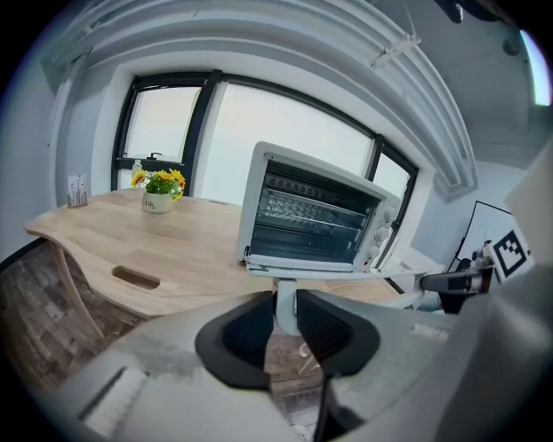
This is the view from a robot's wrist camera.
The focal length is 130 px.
1. Can you tell me whether point 345,172 or point 382,145 is closer to the camera? Answer in a sentence.
Comparing point 345,172 and point 382,145, the smaller distance from the camera belongs to point 345,172.
2. From where this photo was taken, how far away is point 320,122? Answer in a sentence.
The image puts point 320,122 at a depth of 1029 millimetres.
3. From this vantage point, how far off is point 386,162? Answer in a sentence.
Measured from the camera, point 386,162 is 1209 millimetres away.
4. Give me the range from the camera to point 322,169. Answer in a sentence.
Seen from the camera, point 322,169 lies at a depth of 249 millimetres.
